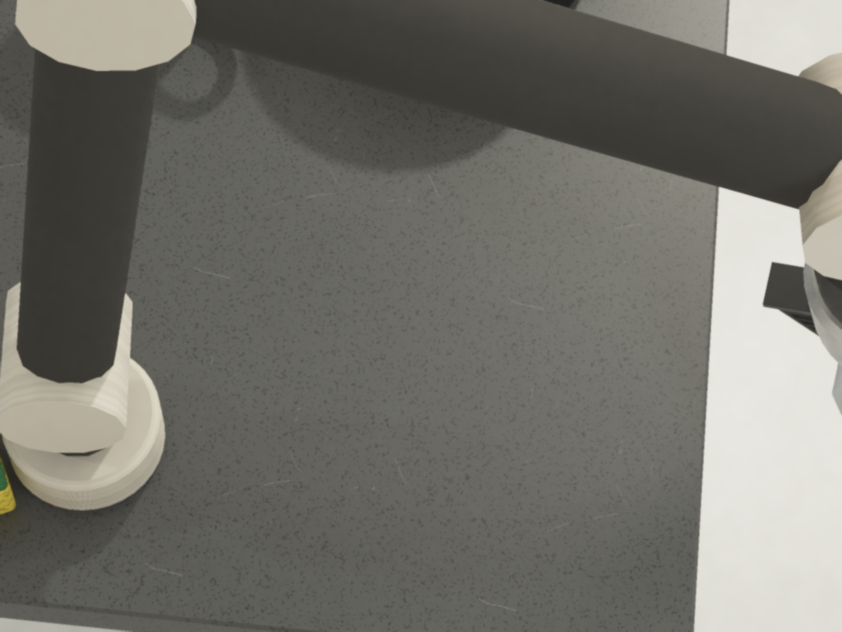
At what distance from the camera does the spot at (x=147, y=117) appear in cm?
94
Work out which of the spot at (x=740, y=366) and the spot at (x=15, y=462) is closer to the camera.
spot at (x=15, y=462)
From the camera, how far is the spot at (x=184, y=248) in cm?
132
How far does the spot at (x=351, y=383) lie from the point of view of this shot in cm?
128
